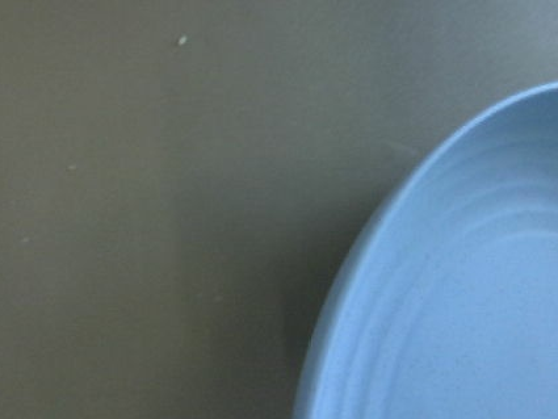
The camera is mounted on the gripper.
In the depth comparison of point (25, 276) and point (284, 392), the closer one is point (25, 276).
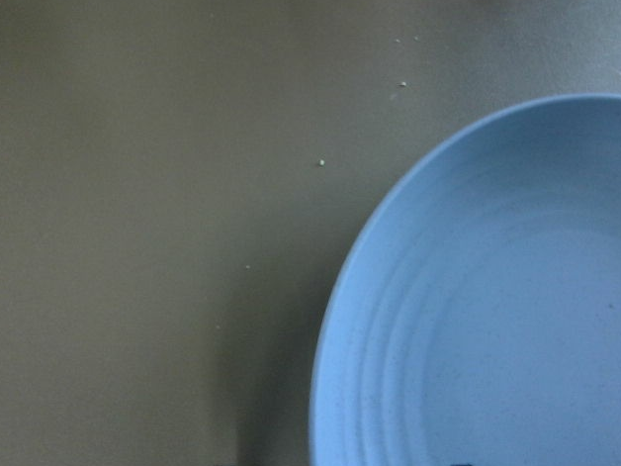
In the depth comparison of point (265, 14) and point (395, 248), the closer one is point (395, 248).
